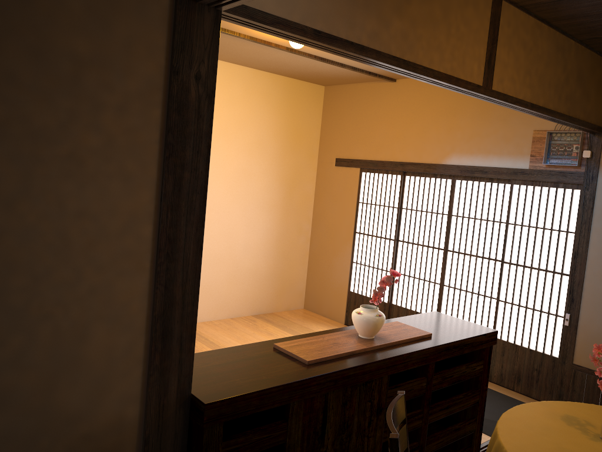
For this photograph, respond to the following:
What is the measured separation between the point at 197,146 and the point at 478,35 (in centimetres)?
198

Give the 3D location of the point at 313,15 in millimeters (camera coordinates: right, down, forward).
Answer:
(52, -837, 2230)

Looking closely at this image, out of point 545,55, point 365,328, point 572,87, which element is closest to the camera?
point 365,328

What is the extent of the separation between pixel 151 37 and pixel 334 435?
6.34 feet

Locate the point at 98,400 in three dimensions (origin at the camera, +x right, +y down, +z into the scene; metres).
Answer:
(-0.71, 0.66, 1.82)

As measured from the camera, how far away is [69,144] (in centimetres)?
166

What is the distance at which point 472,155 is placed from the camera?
5.34 metres

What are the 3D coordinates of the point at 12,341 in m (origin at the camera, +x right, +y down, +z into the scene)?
(-0.90, 0.40, 1.62)

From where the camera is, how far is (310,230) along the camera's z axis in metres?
7.17

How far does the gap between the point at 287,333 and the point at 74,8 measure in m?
4.92

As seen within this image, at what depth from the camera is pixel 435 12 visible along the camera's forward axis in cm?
277

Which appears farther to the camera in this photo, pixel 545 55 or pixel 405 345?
pixel 545 55

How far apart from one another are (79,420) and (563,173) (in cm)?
435

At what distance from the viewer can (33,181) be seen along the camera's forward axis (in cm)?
160

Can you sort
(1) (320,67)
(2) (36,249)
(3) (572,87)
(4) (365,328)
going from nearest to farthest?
1. (2) (36,249)
2. (4) (365,328)
3. (3) (572,87)
4. (1) (320,67)

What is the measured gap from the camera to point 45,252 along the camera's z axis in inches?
64.9

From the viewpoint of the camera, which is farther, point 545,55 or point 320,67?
point 320,67

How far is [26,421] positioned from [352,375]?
55.4 inches

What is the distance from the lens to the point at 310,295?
7160mm

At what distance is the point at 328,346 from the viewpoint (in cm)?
270

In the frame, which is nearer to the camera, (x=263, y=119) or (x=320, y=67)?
(x=320, y=67)

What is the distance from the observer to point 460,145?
5.45m

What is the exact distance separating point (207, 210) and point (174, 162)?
425cm
